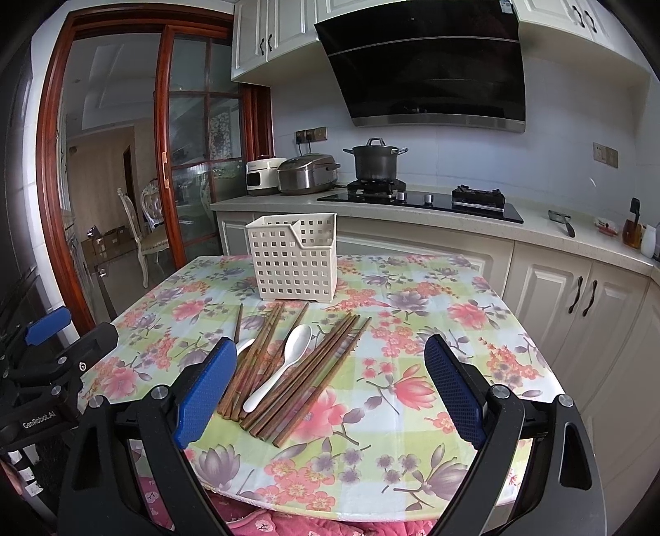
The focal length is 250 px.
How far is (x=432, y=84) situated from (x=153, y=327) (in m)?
1.310

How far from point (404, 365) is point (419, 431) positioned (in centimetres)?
10.2

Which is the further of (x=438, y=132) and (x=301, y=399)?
(x=438, y=132)

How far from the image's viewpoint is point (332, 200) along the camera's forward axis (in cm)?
100.7

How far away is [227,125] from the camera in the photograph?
1481 millimetres

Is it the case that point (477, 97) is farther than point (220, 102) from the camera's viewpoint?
No

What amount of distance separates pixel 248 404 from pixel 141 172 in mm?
5196

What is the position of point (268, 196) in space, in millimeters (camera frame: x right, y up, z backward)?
(-356, 426, -1356)

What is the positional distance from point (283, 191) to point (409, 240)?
78.3cm

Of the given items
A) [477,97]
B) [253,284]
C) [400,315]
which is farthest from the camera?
[477,97]

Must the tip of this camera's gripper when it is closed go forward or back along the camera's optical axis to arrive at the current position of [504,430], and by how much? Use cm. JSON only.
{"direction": "back", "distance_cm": 8.1}

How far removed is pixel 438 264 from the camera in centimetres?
59.8

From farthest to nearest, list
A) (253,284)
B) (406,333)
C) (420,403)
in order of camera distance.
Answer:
(253,284) > (406,333) > (420,403)

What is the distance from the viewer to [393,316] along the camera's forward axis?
41.0cm

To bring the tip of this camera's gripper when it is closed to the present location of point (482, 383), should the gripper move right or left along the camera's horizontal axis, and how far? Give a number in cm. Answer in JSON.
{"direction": "right", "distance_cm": 5.1}

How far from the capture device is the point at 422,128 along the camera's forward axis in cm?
111.3

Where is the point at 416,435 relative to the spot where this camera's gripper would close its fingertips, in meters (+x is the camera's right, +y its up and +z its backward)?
(0.085, -0.128, -0.079)

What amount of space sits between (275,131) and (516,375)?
6.348 ft

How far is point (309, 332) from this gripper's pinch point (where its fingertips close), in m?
0.227

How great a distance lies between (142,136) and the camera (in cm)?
329.9

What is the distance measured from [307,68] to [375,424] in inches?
68.11

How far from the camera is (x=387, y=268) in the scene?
1.932 ft

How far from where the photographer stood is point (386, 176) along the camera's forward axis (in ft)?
3.343

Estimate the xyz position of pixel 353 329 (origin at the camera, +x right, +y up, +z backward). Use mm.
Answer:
(34, -88, -384)

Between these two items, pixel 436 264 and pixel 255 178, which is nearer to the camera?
pixel 436 264

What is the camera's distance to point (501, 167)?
3.159ft

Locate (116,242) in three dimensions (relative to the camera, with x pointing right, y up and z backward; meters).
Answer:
(-4.596, 0.644, -3.953)
